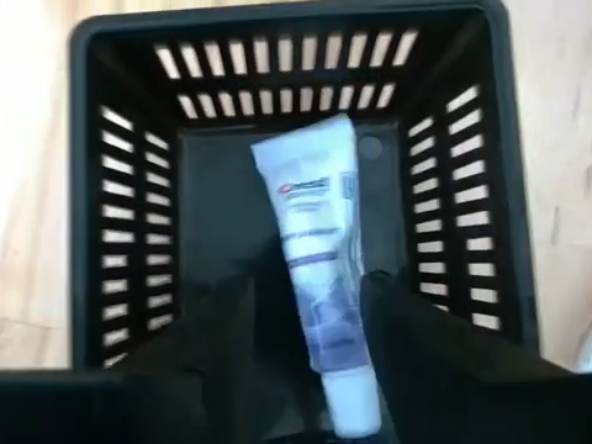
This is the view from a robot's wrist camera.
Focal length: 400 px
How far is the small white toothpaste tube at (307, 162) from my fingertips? around 0.047 metres
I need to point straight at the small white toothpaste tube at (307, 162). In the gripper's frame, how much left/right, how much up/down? 0.001 metres right, 0.030 metres up
